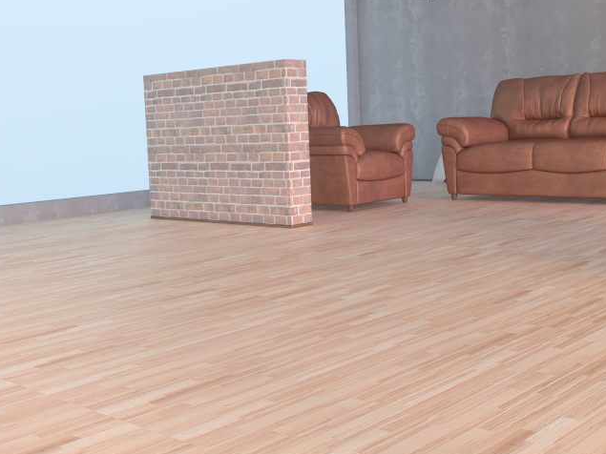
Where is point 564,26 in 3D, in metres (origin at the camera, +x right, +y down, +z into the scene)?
(2.38, -1.83, 7.80)

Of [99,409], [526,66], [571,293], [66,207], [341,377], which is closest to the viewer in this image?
[99,409]

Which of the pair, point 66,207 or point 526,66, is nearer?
point 66,207

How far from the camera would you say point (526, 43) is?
8058 mm

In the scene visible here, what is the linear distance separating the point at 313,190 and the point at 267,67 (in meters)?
1.28

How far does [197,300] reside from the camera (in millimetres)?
3203

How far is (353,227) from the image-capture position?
5268 millimetres

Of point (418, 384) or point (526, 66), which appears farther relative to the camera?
point (526, 66)

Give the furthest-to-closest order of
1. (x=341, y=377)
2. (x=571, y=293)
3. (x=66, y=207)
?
(x=66, y=207) > (x=571, y=293) > (x=341, y=377)

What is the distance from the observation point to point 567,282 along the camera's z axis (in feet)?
10.8

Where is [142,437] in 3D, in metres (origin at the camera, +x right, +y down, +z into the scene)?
(-0.34, 0.45, 1.80)

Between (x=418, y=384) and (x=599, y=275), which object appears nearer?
(x=418, y=384)

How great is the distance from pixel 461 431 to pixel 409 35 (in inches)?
298

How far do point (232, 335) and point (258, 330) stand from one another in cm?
9

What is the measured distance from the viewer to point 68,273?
12.9ft

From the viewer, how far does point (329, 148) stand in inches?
241

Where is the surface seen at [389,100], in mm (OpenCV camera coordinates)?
(935, -1365, 9157)

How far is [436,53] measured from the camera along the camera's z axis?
28.6ft

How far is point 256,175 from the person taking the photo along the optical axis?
5501 mm

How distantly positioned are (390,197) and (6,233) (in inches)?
111

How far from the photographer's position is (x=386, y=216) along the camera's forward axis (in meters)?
5.83

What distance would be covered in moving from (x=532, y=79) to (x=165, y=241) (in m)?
3.72

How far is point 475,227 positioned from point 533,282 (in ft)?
5.71
